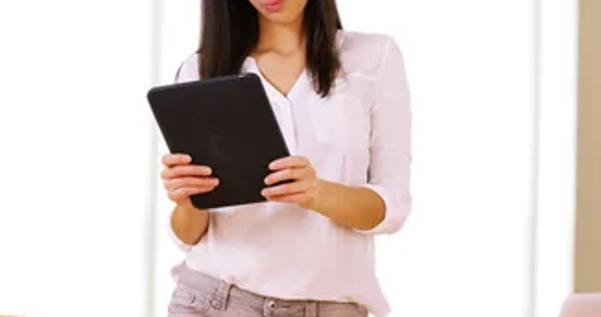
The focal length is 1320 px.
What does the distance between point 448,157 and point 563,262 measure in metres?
0.60

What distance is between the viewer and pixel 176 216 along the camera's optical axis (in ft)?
8.63

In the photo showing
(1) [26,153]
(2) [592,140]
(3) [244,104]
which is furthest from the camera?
(1) [26,153]

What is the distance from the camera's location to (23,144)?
18.8 ft

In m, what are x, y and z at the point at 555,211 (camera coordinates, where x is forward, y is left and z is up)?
(5.08, -0.97, -0.20)

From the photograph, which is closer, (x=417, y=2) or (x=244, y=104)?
(x=244, y=104)

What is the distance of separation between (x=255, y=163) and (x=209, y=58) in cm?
34

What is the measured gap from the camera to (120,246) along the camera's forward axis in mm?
5623

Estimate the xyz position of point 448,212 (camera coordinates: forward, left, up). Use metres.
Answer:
(5.26, -0.59, -0.22)

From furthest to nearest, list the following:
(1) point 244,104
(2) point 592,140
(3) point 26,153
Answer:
1. (3) point 26,153
2. (2) point 592,140
3. (1) point 244,104

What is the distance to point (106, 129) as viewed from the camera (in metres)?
5.65

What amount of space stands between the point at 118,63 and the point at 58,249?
2.81 feet

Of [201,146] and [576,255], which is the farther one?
[576,255]

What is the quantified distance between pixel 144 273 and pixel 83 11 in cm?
116

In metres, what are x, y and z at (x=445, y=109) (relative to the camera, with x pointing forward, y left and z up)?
(5.27, -0.57, 0.19)

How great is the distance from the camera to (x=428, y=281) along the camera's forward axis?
5.28 metres

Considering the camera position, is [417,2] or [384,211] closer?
[384,211]

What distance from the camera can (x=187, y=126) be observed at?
249 centimetres

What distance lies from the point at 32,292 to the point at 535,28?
2421 millimetres

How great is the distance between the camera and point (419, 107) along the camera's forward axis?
5.29 m

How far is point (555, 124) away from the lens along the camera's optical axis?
16.7 ft

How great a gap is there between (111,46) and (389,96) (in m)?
3.10

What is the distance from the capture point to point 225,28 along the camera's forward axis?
275cm
